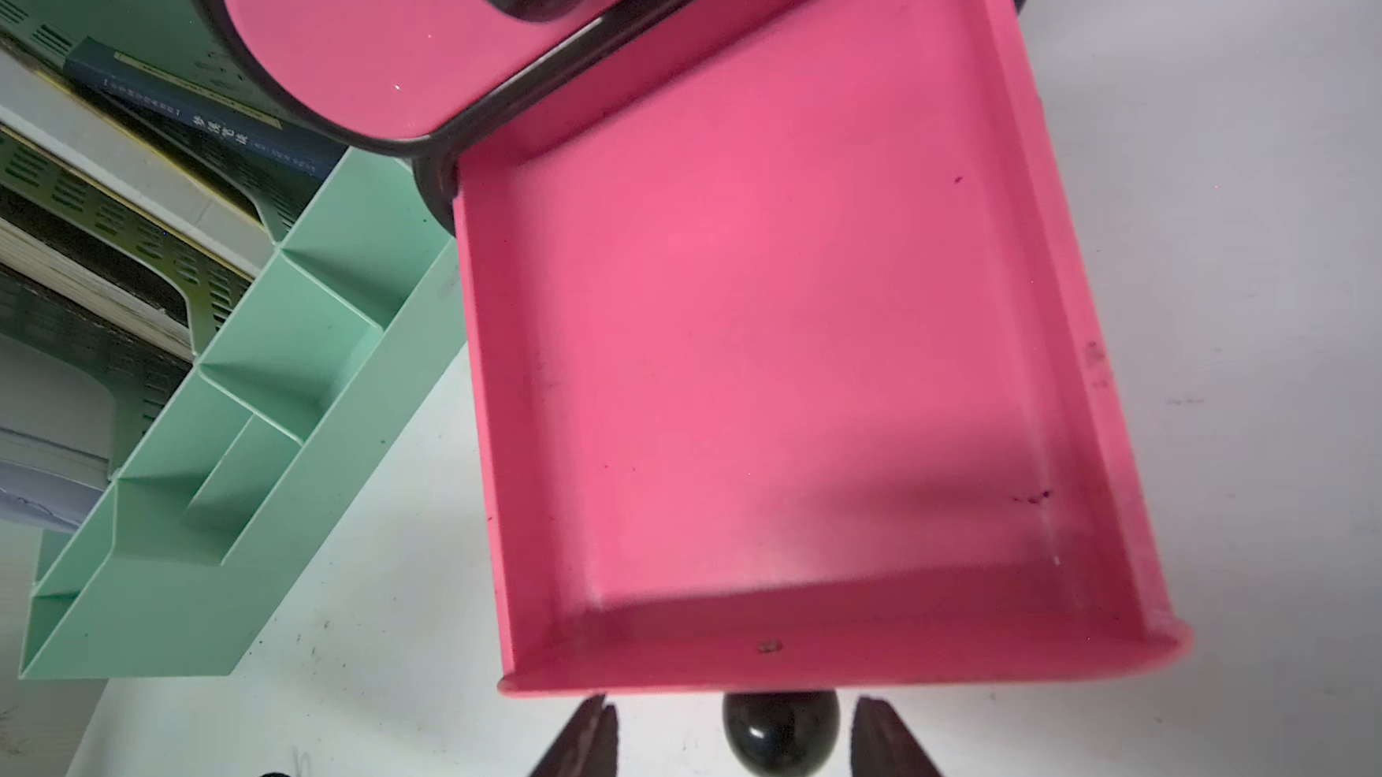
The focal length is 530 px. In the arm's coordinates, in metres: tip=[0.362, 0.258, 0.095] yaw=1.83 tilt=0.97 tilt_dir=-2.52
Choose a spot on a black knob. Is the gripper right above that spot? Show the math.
Black knob: at (778, 726)
Spot straight below the gripper: (807, 716)
Gap right in the picture ≈ -0.007 m
Gap up in the picture ≈ -0.001 m
Picture right, in the arm's axes = (cos(yaw), sin(yaw)) = (cos(1.83), sin(1.83)) = (-0.256, 0.967)
Picture up, in the arm's axes = (-sin(yaw), cos(yaw)) = (-0.967, -0.256)
Move = gap right * picture right + gap up * picture up = -0.007 * (-0.256, 0.967) + (-0.001) * (-0.967, -0.256) = (0.003, -0.007) m
New position = tip + move = (0.362, 0.258) + (0.003, -0.007) = (0.365, 0.251) m
Distance to move = sqrt(0.003^2 + (-0.007)^2) = 0.008 m
Lined up (within 0.02 m)? 0.008 < 0.02, so yes
